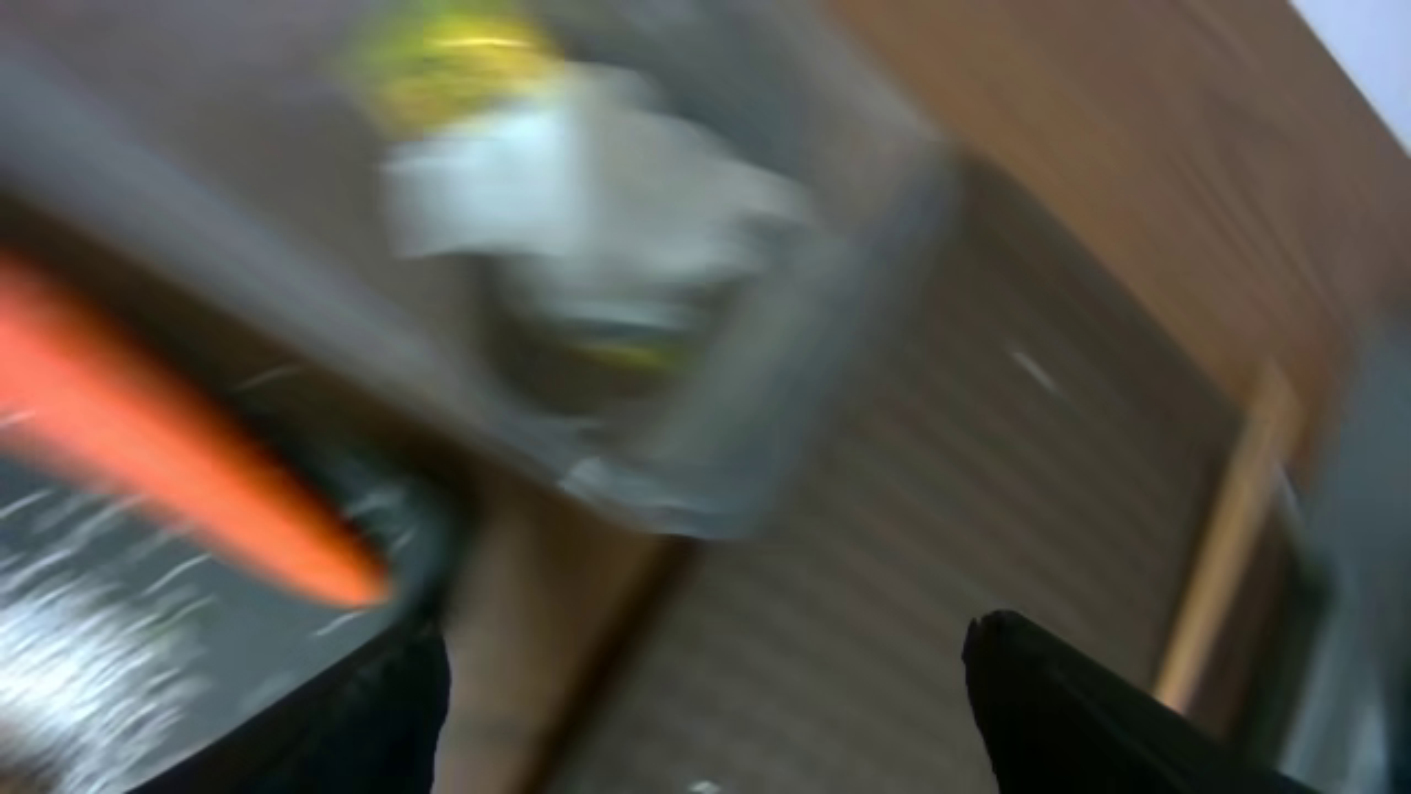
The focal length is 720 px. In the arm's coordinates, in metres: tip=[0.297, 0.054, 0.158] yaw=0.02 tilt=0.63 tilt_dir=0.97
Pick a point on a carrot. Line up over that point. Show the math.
Carrot: pixel (115, 420)
Spot straight below the gripper: (521, 513)
Gap right in the image ≈ -0.113 m
Gap up in the image ≈ 0.031 m
Image right, in the arm's axes = (cos(yaw), sin(yaw)) = (cos(0.02), sin(0.02)) = (1.000, 0.020)
Image up, in the arm's axes = (-sin(yaw), cos(yaw)) = (-0.020, 1.000)
Move = gap right × image right + gap up × image up = -0.113 × (1.000, 0.020) + 0.031 × (-0.020, 1.000) = (-0.114, 0.029) m
Goal = tip + move = (0.297, 0.054) + (-0.114, 0.029) = (0.183, 0.083) m
Distance to move = √((-0.114)² + 0.029²) = 0.118 m
Lined up already (within 0.02 m)? 0.118 ≥ 0.02, so no
